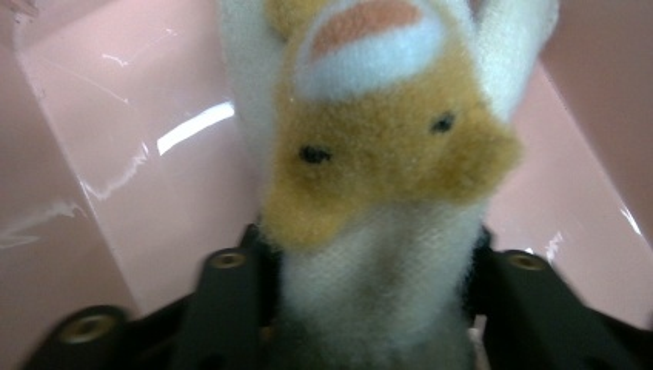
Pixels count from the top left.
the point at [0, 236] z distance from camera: 3.6 inches
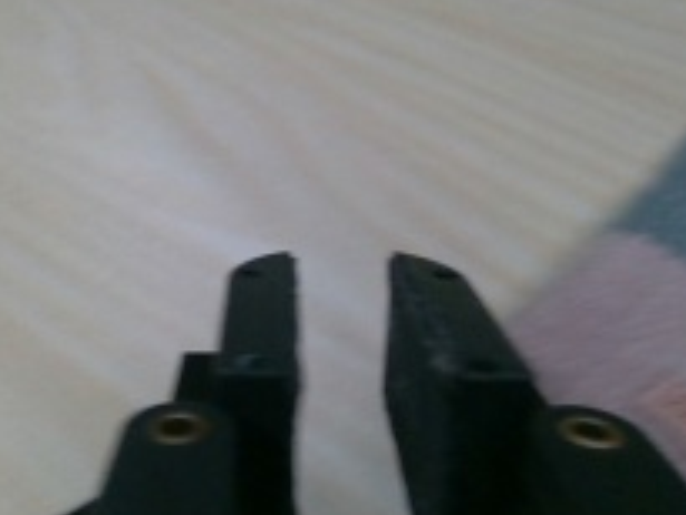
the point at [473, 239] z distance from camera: 6.6 inches
